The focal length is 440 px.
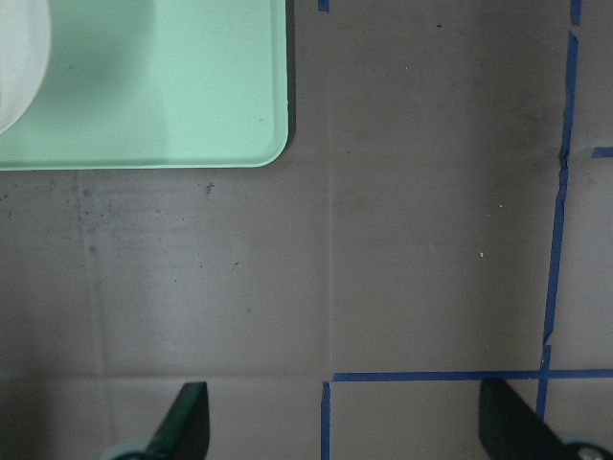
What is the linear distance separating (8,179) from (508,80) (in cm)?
50.2

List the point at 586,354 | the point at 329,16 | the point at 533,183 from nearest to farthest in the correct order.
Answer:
1. the point at 329,16
2. the point at 533,183
3. the point at 586,354

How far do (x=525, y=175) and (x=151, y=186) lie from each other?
373mm

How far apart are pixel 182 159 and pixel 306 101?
0.134 meters

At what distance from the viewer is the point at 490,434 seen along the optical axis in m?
0.138

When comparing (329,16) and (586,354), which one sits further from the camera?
(586,354)

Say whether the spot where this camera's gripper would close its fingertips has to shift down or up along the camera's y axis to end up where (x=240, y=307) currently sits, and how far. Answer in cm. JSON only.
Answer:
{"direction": "down", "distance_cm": 2.4}

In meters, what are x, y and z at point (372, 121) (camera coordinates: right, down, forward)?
(0.058, -0.103, 0.432)

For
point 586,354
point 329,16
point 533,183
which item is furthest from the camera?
point 586,354

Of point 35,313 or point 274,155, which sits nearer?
point 274,155

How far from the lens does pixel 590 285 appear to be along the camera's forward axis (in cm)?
46.2

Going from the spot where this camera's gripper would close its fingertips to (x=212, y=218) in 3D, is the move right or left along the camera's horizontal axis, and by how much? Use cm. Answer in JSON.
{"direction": "left", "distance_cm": 11.2}

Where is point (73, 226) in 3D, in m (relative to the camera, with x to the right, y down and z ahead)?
(-0.244, 0.000, 0.450)

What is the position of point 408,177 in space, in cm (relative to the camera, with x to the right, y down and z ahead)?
(9.6, -4.9, 44.2)

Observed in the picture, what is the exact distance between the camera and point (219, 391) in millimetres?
484

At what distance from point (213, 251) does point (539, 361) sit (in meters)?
0.369

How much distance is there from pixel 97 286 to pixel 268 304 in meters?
0.180

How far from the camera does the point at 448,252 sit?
45.6 centimetres

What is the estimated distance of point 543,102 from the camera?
0.428m

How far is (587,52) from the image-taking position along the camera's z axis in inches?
16.51

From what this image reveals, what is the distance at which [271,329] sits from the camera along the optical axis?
1.545ft

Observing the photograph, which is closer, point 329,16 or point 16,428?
point 329,16

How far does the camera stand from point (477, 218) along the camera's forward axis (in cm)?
44.9

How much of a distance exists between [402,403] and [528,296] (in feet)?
0.582

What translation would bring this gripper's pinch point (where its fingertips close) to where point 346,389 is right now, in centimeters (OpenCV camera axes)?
(2.6, 11.8, 32.4)

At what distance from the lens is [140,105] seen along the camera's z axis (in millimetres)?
427

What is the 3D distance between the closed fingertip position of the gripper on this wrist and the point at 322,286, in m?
0.303
